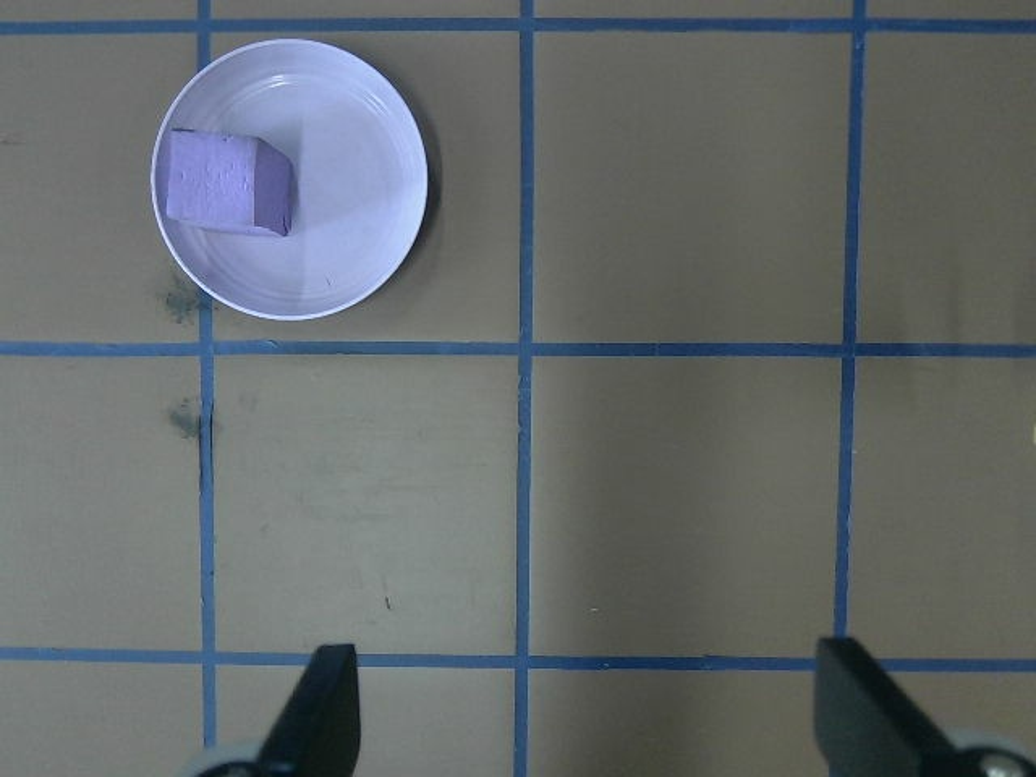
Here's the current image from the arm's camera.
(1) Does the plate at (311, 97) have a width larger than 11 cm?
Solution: Yes
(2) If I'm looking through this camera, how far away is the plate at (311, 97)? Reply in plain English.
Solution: From where the picture was taken, the plate at (311, 97) is about 55.1 cm away.
